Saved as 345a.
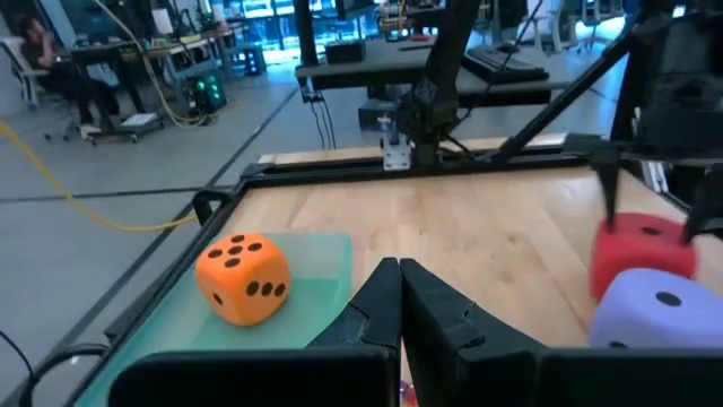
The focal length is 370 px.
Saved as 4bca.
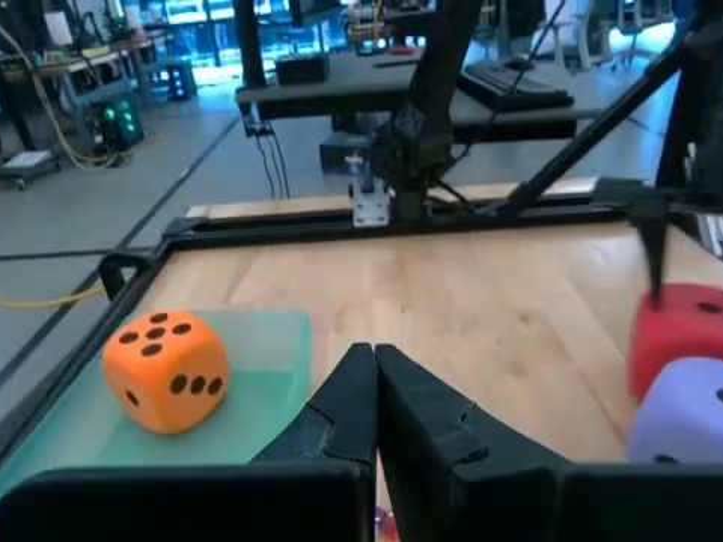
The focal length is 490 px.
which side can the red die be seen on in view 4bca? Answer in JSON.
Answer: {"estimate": "right"}
